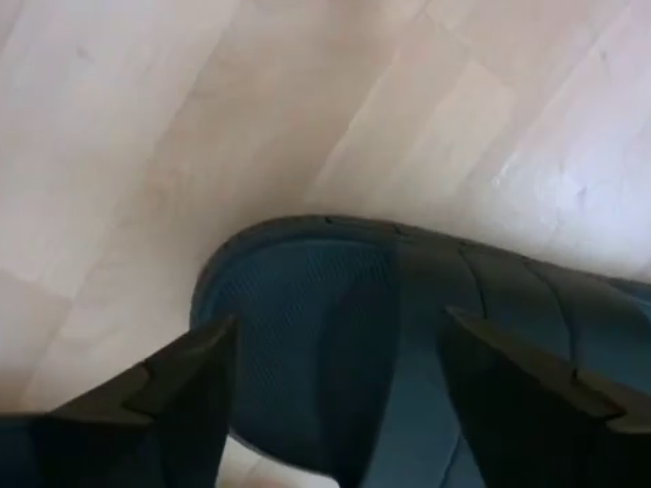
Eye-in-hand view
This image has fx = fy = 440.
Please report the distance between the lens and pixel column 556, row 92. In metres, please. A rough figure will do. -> 0.16 m
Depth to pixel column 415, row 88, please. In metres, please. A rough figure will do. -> 0.15 m
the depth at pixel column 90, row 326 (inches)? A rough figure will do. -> 6 in
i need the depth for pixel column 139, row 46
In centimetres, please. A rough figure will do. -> 12 cm
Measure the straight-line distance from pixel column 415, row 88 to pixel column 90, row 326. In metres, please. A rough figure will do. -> 0.14 m
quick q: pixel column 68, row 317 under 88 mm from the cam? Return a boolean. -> False
